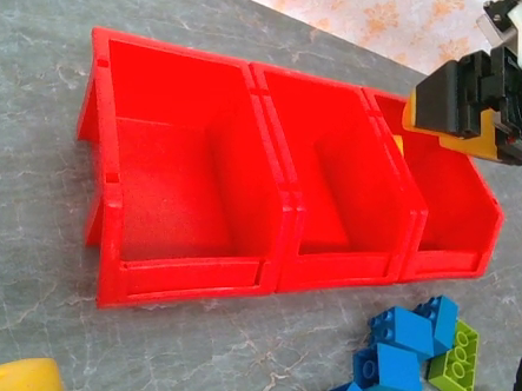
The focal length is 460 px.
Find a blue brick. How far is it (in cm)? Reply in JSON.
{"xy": [398, 327], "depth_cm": 36.4}
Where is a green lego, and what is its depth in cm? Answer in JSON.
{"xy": [451, 372], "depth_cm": 38.3}
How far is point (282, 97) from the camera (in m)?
0.407
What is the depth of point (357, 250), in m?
0.423
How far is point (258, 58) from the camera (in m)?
0.522
